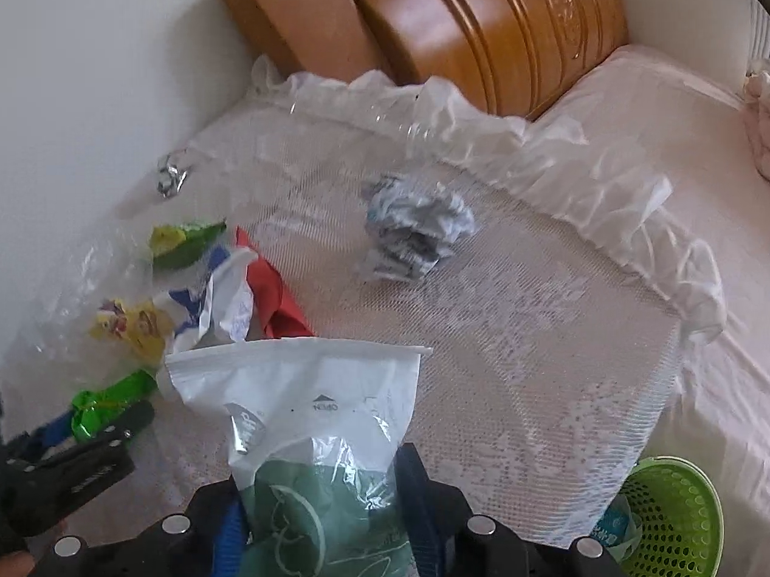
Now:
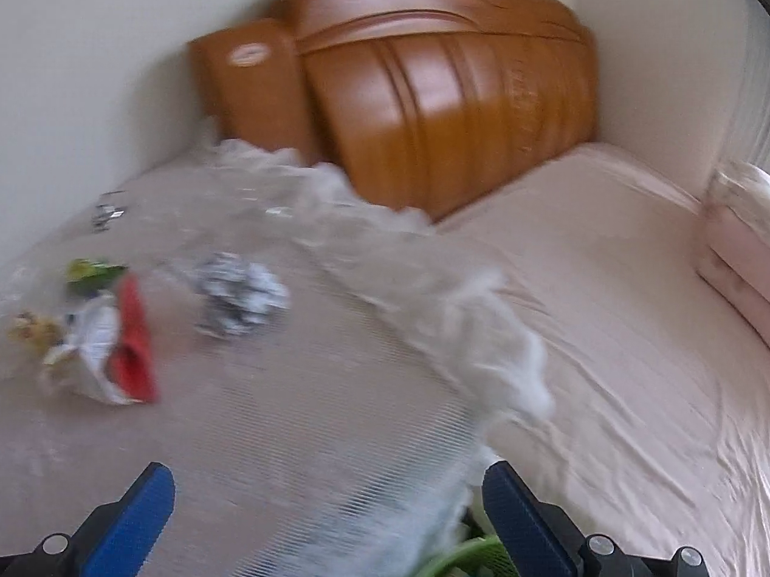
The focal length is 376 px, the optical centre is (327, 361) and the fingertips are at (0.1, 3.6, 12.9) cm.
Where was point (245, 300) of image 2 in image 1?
[438, 227]
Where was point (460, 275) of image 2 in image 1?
[640, 184]
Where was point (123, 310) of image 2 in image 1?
[250, 271]
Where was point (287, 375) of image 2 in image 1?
[506, 314]
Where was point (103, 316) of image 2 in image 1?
[238, 279]
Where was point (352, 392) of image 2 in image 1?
[584, 324]
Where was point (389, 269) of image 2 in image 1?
[567, 181]
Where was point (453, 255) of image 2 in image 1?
[620, 163]
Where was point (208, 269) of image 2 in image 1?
[383, 195]
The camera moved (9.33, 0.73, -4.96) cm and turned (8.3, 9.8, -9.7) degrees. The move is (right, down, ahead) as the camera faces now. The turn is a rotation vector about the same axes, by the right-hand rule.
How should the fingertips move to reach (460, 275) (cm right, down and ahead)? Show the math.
Same point in image 1: (640, 184)
Lens distortion: too large to triangulate
Depth by eye ≈ 26.5 cm
Right of the camera ≈ 10.0 cm
Down from the camera ≈ -6.5 cm
From the fingertips = (right, down, depth) - fingertips = (10.0, -6.5, 26.5) - (0.1, 3.6, 12.9) = (9.9, -10.1, 13.6) cm
Would the fingertips close on that exact spot? no
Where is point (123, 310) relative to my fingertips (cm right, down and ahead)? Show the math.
Same point in image 1: (250, 271)
Lens distortion: too large to triangulate
Depth by eye ≈ 30.1 cm
Right of the camera ≈ -18.5 cm
Down from the camera ≈ -4.6 cm
From the fingertips = (right, down, depth) - fingertips = (-18.5, -4.6, 30.1) - (0.1, 3.6, 12.9) = (-18.6, -8.2, 17.2) cm
Would the fingertips close on that exact spot? no
